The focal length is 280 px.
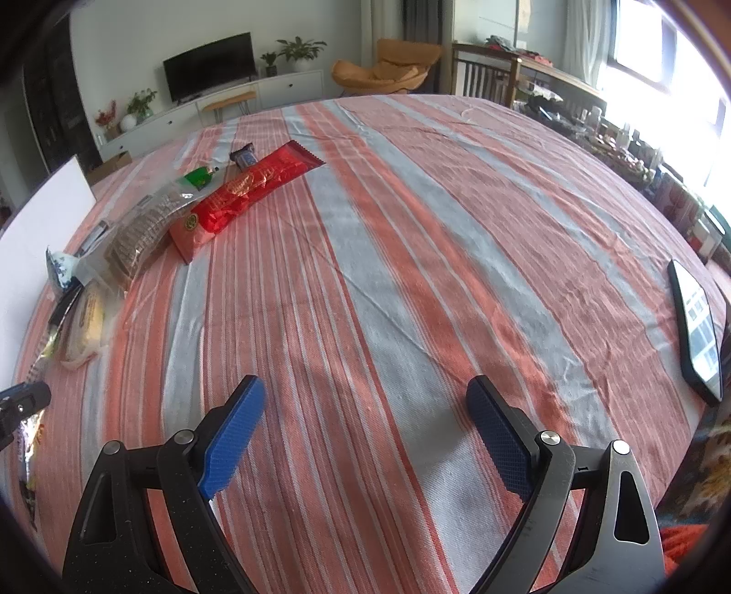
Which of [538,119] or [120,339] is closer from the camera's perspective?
[120,339]

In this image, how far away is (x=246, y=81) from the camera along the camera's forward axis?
1.858m

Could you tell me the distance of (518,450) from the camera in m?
0.066

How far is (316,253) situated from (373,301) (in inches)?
2.11

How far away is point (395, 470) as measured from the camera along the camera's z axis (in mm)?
101

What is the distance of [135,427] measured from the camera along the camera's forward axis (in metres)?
0.108

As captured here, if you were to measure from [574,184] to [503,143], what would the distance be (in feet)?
0.405

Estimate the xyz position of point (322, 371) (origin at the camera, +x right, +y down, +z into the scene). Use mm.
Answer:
(-18, 32, 129)

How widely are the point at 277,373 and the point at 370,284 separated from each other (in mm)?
71

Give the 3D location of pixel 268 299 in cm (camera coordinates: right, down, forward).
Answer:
(-5.4, -0.2, 15.9)

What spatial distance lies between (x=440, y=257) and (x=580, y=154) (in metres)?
0.469

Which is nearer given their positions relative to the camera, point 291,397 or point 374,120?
point 291,397

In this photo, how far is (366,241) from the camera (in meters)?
0.185

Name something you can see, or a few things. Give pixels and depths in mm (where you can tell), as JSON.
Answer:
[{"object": "brown biscuits", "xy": [136, 238], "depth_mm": 170}, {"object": "phone", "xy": [696, 329]}, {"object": "red pack", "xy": [246, 192], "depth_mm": 201}, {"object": "cream pack", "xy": [87, 324]}]

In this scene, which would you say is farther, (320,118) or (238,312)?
(320,118)

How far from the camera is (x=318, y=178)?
9.65 inches

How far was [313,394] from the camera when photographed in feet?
0.400

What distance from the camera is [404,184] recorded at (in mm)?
232
